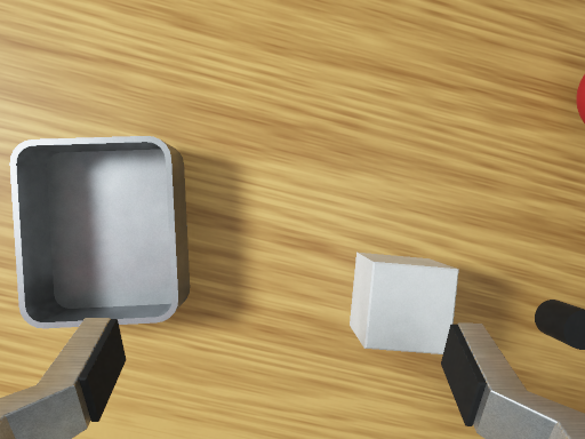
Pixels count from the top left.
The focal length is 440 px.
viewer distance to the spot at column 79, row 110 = 267 mm
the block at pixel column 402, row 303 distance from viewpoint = 233 mm
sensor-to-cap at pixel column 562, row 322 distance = 258 mm
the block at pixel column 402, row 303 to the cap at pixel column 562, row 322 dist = 105 mm
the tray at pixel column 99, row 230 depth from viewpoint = 267 mm
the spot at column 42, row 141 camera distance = 233 mm
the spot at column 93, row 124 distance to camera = 267 mm
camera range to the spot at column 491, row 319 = 284 mm
